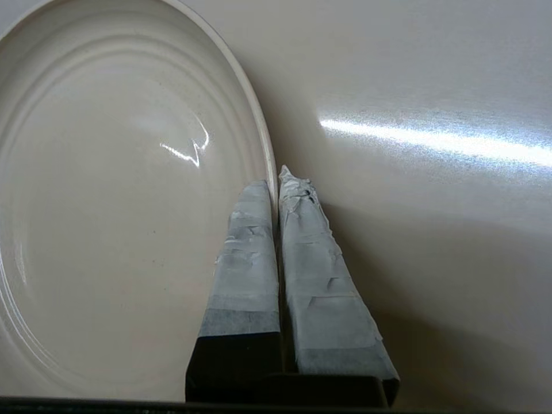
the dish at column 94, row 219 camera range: 202 mm
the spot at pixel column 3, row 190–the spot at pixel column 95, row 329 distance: 107 mm
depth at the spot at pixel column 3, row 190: 215 mm
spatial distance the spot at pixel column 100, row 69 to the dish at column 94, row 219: 83 mm
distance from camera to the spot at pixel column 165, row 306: 190 mm
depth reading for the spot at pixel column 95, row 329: 197 mm
